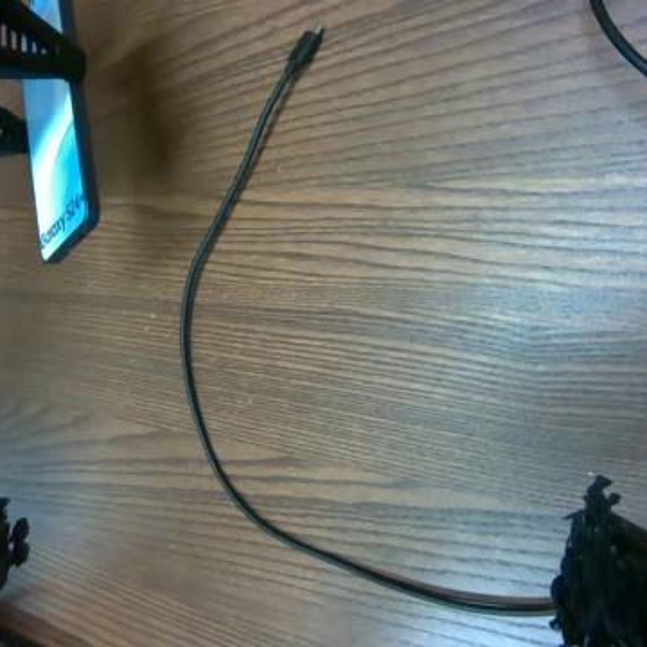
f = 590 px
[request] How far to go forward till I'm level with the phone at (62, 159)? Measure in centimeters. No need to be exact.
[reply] About 24 cm
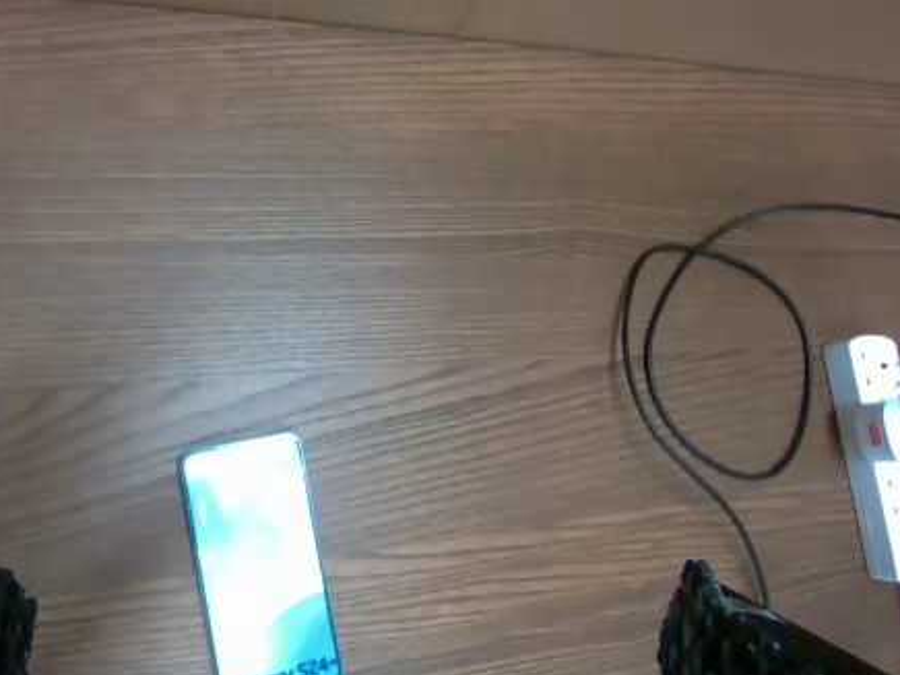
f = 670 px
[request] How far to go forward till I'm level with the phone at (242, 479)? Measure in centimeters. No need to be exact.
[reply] About 27 cm
